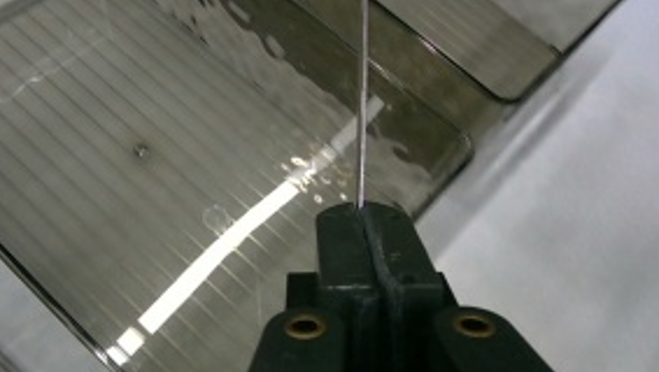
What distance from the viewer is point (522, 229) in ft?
0.94

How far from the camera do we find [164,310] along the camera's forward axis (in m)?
0.23

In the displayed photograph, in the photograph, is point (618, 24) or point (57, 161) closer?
point (57, 161)

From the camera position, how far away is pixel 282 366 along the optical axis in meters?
0.06

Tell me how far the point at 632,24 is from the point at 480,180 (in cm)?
19.8

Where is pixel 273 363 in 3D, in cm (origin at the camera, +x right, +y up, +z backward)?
(-0.7, -2.2, -6.1)

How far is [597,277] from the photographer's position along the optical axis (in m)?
0.28

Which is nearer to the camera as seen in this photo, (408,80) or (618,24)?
(408,80)

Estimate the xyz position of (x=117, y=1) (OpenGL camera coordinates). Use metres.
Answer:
(-0.128, 0.111, -0.306)

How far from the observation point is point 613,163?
320 mm

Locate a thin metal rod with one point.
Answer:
(362, 70)

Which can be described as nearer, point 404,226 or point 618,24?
point 404,226

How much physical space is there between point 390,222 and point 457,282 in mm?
182

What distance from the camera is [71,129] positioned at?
26.2 cm

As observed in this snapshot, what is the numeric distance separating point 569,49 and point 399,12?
124 millimetres

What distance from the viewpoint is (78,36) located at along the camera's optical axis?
0.29 m

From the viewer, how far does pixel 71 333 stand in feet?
0.72

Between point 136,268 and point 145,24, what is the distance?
15.2cm
